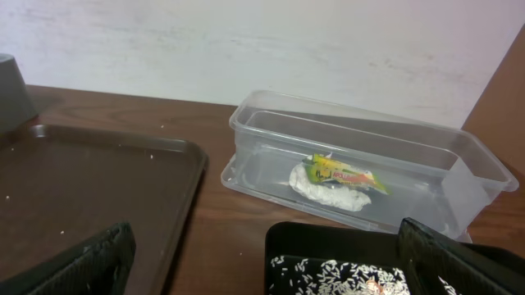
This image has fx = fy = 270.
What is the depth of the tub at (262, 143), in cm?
30.2
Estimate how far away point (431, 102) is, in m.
0.607
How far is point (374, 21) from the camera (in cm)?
51.7
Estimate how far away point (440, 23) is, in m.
0.514
